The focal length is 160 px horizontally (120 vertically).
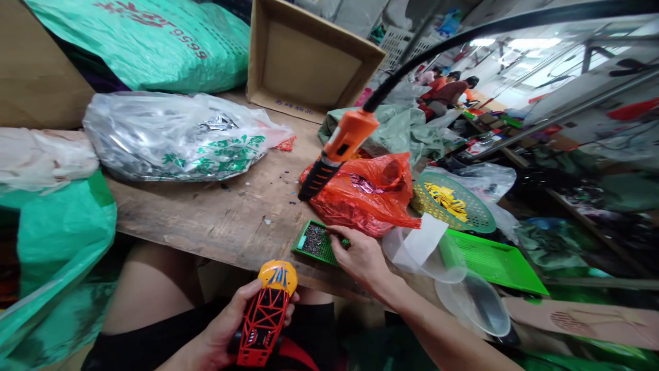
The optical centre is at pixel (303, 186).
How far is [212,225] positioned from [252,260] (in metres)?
0.114

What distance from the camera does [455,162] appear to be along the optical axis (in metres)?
0.870

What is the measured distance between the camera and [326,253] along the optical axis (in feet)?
1.111

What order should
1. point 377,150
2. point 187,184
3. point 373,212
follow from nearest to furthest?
point 373,212
point 187,184
point 377,150

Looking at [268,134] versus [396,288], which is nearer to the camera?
[396,288]

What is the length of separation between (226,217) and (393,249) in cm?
40.4

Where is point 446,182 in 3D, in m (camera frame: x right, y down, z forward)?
(0.527, -0.018, 0.602)

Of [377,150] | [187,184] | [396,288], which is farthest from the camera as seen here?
[377,150]

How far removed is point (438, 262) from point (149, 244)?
26.98 inches

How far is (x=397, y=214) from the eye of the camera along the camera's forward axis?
372 millimetres

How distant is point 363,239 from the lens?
27.2 cm

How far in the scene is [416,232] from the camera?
0.400 meters

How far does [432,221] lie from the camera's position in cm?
40.1

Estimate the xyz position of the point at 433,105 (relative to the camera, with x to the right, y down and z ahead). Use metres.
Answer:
(2.040, -1.677, 2.563)

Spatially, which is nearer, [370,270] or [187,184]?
[370,270]

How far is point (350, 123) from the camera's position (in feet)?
0.469

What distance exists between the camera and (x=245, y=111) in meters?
0.409

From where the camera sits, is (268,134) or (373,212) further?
(268,134)

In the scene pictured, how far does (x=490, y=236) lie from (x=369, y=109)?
3.003 ft

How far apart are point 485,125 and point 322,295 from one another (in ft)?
10.272

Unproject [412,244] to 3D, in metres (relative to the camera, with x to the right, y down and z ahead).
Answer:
(0.264, 0.188, 0.398)

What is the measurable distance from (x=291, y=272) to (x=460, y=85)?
4.028m

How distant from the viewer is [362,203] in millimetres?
339
